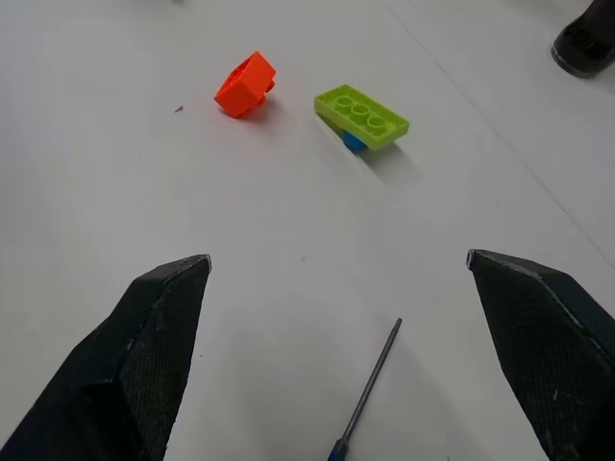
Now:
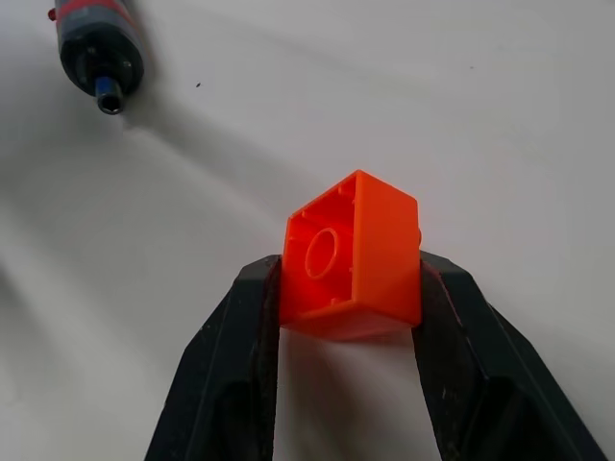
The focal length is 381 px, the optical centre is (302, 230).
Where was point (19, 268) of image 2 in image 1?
[73, 34]
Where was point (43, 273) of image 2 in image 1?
[87, 42]
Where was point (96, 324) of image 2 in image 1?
[111, 73]
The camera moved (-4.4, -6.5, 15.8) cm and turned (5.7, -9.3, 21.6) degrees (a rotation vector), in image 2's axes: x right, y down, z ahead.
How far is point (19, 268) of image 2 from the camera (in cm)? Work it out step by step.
In image 1: (73, 34)
Lens distortion: small
Without the rotation = (73, 34) rotated by (-5.7, 9.3, -21.6) degrees = (114, 168)
Shift in y = 168 - 268 = -100 px
Pixels from centre = 168 - 230 = -62 px
Depth = (focal length * move down - pixels from centre * move ahead) / shift = (381 * (-6.5) - (-62) * 15.8) / (-100) = (-2476.5 - (-979.6)) / (-100) = -1496.9 / (-100) = 15.0 cm
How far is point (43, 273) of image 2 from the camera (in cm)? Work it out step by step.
In image 1: (87, 42)
Lens distortion: small
Without the rotation = (87, 42) rotated by (-5.7, 9.3, -21.6) degrees = (126, 169)
Shift in y = 169 - 273 = -104 px
Pixels from centre = 169 - 230 = -61 px
Depth = (focal length * move down - pixels from centre * move ahead) / shift = (381 * (-6.5) - (-61) * 15.8) / (-104) = (-2476.5 - (-963.8)) / (-104) = -1512.7 / (-104) = 14.5 cm
